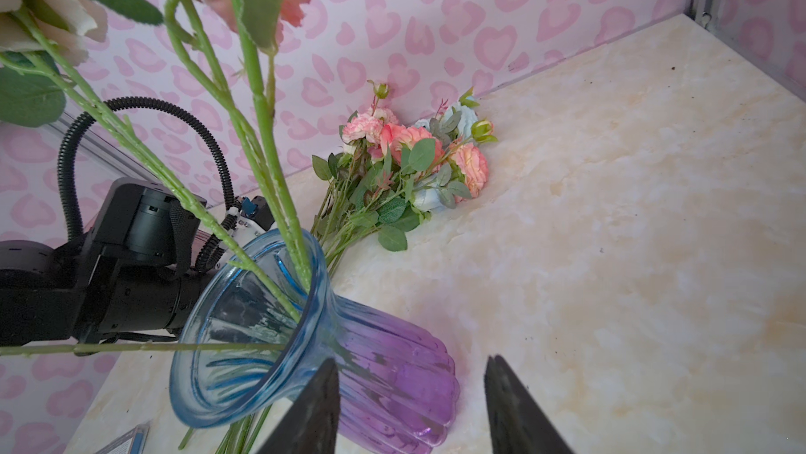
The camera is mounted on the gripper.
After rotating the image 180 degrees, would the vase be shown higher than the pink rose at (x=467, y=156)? Yes.
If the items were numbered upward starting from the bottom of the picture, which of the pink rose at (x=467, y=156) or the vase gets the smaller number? The vase.
